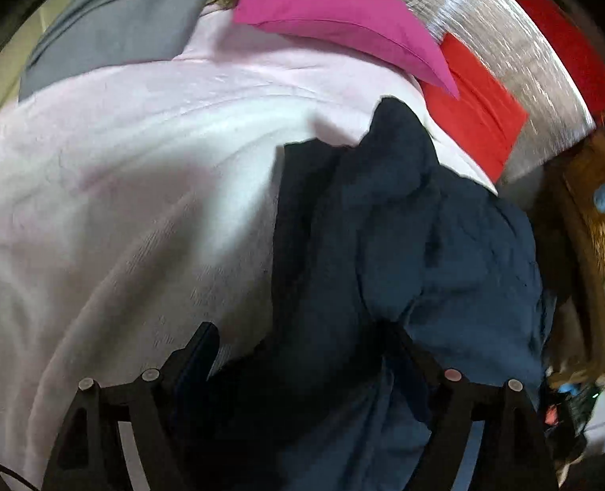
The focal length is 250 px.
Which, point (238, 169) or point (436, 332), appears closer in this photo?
point (436, 332)

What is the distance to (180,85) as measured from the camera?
18.9 centimetres

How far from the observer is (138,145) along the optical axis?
0.139 meters

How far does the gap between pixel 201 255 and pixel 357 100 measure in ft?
1.027

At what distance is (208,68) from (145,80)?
0.265 feet

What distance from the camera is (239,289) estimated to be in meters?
0.125

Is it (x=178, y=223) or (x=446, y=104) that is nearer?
(x=178, y=223)

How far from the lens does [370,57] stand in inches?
11.53

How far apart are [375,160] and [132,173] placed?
15.4 centimetres

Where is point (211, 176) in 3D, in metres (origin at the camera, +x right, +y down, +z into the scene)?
(-0.059, -0.046, 0.149)

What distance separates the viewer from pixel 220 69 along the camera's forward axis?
233mm

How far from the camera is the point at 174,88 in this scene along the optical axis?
0.184 m

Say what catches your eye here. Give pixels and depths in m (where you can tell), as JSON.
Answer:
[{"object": "red cloth", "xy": [476, 111], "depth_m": 0.477}, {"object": "magenta cloth", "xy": [338, 24]}, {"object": "wicker basket", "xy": [604, 226]}, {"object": "dark navy garment", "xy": [398, 242]}, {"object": "grey garment", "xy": [111, 35]}, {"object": "pale pink sheet", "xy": [119, 186], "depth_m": 0.121}]

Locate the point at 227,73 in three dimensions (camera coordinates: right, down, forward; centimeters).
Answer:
(-8.8, -21.0, 23.0)

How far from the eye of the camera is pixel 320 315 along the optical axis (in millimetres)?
103

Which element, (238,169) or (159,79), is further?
(159,79)

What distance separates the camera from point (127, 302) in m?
0.097
